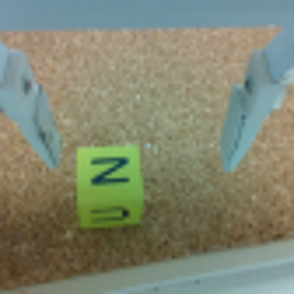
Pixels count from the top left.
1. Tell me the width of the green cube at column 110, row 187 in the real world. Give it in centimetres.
roughly 3.3 cm
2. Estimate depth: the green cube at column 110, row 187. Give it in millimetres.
roughly 196 mm
